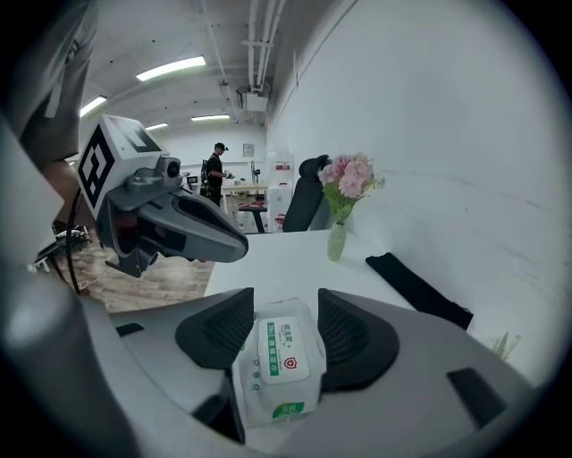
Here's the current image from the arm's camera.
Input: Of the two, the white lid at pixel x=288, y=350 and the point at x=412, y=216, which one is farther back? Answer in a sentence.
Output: Looking at the white lid at pixel x=288, y=350 and the point at x=412, y=216, the one further back is the point at x=412, y=216.
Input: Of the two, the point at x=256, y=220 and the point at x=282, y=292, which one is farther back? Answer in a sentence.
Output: Looking at the point at x=256, y=220 and the point at x=282, y=292, the one further back is the point at x=256, y=220.
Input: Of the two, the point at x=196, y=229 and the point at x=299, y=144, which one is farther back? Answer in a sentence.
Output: Looking at the point at x=196, y=229 and the point at x=299, y=144, the one further back is the point at x=299, y=144.
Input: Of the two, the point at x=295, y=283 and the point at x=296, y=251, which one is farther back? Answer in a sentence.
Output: Looking at the point at x=295, y=283 and the point at x=296, y=251, the one further back is the point at x=296, y=251.
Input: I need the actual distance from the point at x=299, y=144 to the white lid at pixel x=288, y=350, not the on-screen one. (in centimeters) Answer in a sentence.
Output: The distance separating the point at x=299, y=144 and the white lid at pixel x=288, y=350 is roughly 158.1 cm.
